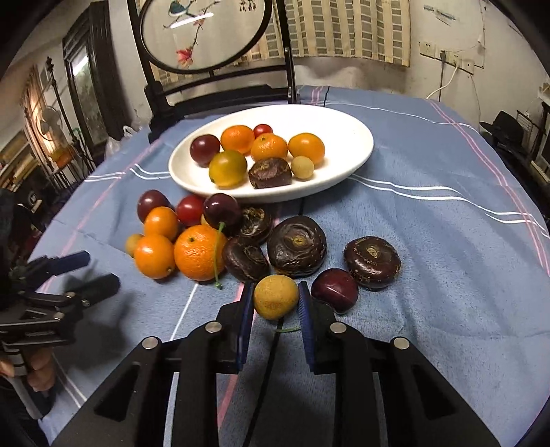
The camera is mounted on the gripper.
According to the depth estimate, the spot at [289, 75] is 331 millimeters from the camera.
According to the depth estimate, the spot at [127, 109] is 1105 millimeters from the camera.
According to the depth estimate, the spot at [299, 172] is 194 millimeters from the camera.
